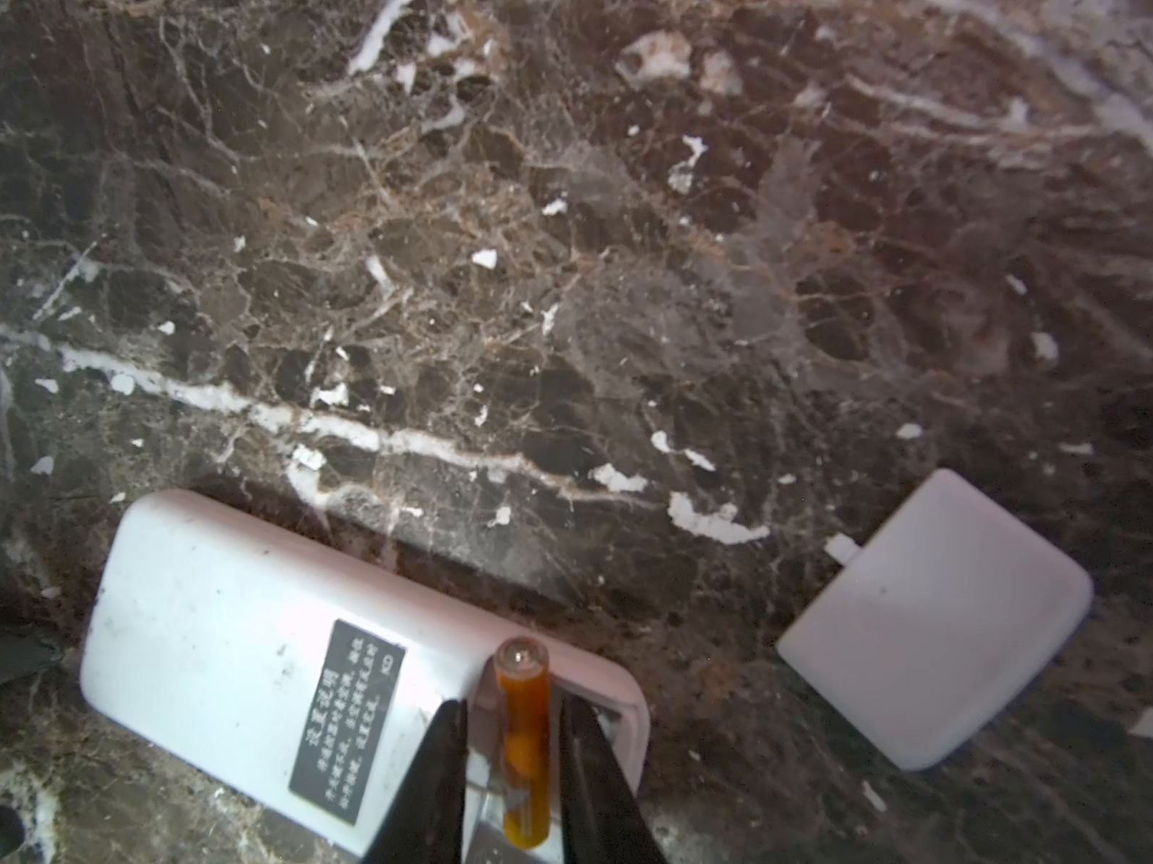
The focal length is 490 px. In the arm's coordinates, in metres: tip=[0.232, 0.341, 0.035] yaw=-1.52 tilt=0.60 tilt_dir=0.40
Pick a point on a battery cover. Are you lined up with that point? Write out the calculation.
Battery cover: at (931, 621)
Going straight down, the gripper lands at: (502, 725)
Error right in the image: about 0.082 m
Error up in the image: about 0.019 m
Image right, in the arm's axes = (cos(yaw), sin(yaw)) = (cos(-1.52), sin(-1.52)) = (0.051, -0.999)
Image up, in the arm's axes = (-sin(yaw), cos(yaw)) = (0.999, 0.051)
Move = error right * image right + error up * image up = 0.082 * (0.051, -0.999) + 0.019 * (0.999, 0.051) = (0.023, -0.081) m
Goal = tip + move = (0.232, 0.341) + (0.023, -0.081) = (0.255, 0.260) m
Distance to move = sqrt(0.023^2 + (-0.081)^2) = 0.084 m
Lined up (within 0.02 m)? 0.084 >= 0.02, so no
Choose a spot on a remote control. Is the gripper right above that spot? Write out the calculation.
Remote control: at (241, 636)
Going straight down, the gripper lands at: (502, 725)
Error right in the image: about -0.062 m
Error up in the image: about 0.012 m
Image right, in the arm's axes = (cos(yaw), sin(yaw)) = (cos(-1.52), sin(-1.52)) = (0.051, -0.999)
Image up, in the arm's axes = (-sin(yaw), cos(yaw)) = (0.999, 0.051)
Move = error right * image right + error up * image up = -0.062 * (0.051, -0.999) + 0.012 * (0.999, 0.051) = (0.009, 0.063) m
Goal = tip + move = (0.232, 0.341) + (0.009, 0.063) = (0.241, 0.404) m
Distance to move = sqrt(0.009^2 + 0.063^2) = 0.064 m
Lined up (within 0.02 m)? 0.064 >= 0.02, so no
